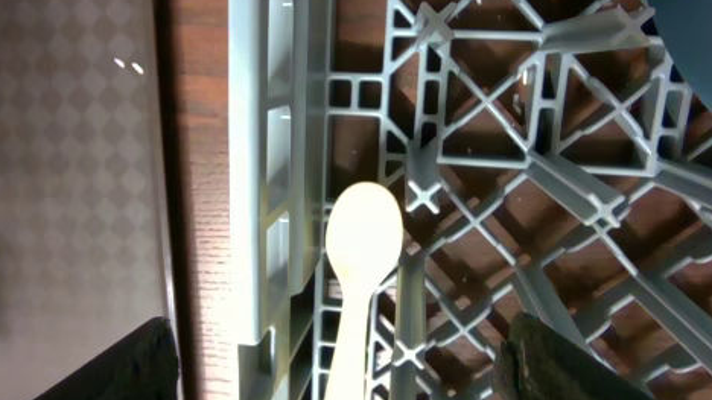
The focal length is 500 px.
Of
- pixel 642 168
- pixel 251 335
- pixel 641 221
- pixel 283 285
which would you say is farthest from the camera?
pixel 641 221

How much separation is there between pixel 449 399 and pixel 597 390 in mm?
207

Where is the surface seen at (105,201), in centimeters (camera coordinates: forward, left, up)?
(26.6, 13.8, -0.1)

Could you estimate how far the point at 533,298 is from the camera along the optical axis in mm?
202

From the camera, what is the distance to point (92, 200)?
0.27 m

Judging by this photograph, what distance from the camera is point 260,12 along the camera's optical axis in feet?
0.46

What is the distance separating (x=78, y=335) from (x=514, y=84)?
0.28 meters

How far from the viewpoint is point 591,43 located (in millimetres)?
154

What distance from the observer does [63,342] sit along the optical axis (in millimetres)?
292

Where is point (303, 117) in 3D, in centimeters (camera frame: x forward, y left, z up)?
(19.3, 2.1, 3.2)

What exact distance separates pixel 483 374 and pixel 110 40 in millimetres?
258

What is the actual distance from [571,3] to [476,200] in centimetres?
9.7

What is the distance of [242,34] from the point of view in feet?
0.45

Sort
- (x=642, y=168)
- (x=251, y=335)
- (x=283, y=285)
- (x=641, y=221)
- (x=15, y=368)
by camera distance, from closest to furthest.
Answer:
(x=251, y=335) → (x=283, y=285) → (x=642, y=168) → (x=641, y=221) → (x=15, y=368)

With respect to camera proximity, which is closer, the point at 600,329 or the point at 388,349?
the point at 600,329

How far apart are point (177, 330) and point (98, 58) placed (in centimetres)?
15.5

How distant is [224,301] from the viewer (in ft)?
0.90

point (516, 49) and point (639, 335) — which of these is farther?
point (639, 335)

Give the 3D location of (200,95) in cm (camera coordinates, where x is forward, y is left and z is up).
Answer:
(24.6, 8.0, 5.4)

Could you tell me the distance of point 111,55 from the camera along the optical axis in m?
0.24

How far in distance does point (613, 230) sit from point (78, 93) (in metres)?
0.28

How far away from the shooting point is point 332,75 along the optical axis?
22.0cm

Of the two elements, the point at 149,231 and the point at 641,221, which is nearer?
the point at 641,221
